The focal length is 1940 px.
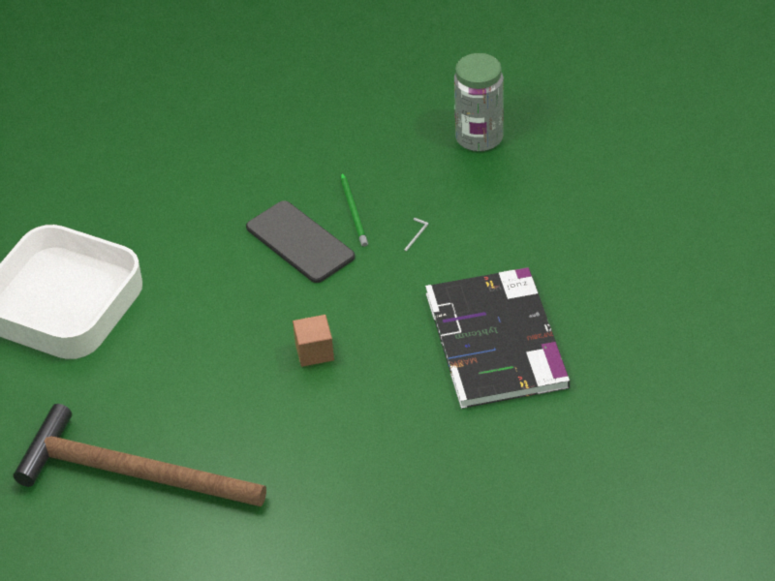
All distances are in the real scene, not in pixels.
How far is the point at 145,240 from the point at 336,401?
1.280 ft

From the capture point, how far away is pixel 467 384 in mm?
2357

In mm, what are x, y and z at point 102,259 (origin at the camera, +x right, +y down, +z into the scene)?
(-375, -41, 2547)

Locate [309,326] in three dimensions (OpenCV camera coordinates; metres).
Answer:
(-0.097, 0.045, 2.399)

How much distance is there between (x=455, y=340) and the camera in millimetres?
2409

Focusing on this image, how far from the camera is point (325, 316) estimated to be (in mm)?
2410

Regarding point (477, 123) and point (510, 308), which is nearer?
point (510, 308)

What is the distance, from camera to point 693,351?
2.398 metres

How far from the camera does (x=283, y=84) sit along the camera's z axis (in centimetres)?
278.8

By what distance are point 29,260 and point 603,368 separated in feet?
2.525

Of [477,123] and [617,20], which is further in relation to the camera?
[617,20]

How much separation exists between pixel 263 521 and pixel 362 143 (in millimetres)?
659

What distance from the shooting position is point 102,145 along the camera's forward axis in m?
2.713

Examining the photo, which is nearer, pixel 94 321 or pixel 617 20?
pixel 94 321

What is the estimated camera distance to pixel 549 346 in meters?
2.395

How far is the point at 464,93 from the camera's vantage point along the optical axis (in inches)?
102.23

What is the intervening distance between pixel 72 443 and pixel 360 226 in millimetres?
506

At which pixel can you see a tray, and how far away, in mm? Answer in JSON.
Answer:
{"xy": [65, 290], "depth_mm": 2515}

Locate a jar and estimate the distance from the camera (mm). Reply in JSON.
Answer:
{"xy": [479, 102], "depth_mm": 2599}
